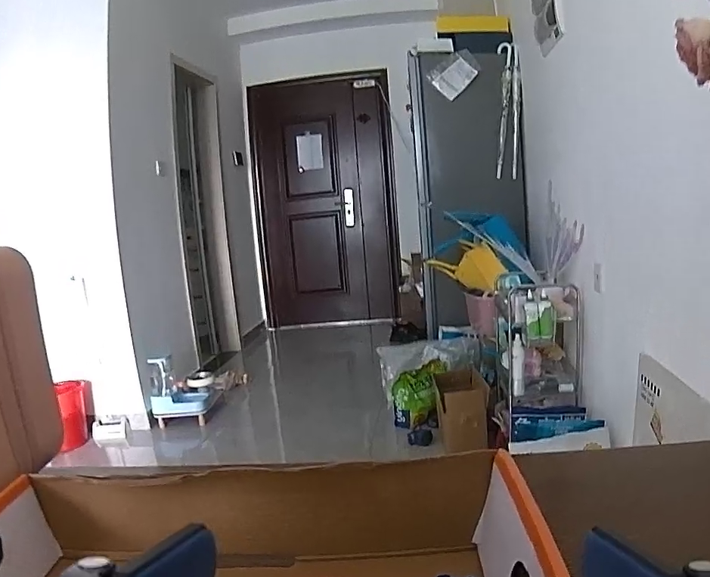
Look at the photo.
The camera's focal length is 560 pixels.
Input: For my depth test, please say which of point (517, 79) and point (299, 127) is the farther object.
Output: point (299, 127)
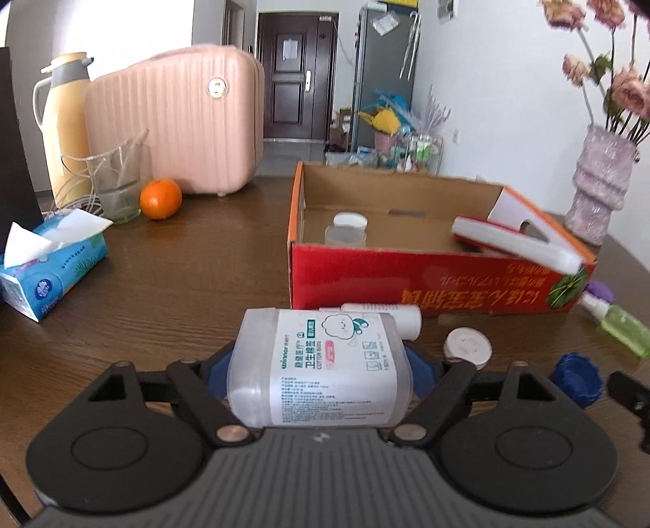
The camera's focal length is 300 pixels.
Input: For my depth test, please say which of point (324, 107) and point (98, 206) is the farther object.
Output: point (324, 107)
